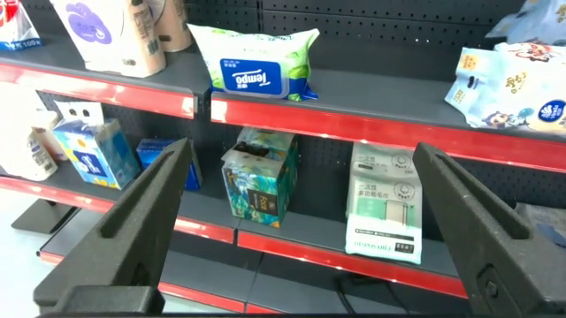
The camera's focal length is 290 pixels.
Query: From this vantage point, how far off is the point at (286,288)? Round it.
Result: 38 inches
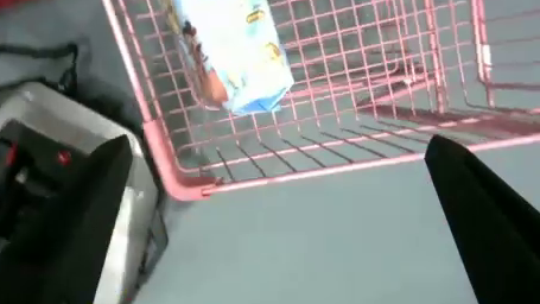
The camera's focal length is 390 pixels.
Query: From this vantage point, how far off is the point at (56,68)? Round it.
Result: 36 inches
